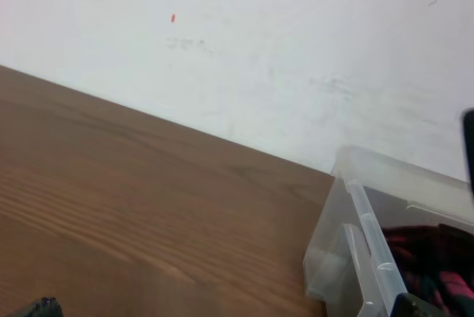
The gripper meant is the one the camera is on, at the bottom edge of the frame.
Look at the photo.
<question>How far should I advance the hand so its fingertips are level with the dark garment @ (469, 280)?</question>
<answer>5.3 inches</answer>
<question>For alignment with the dark garment @ (469, 280), what lateral step should the arm take?</question>
<answer>7.6 inches right</answer>
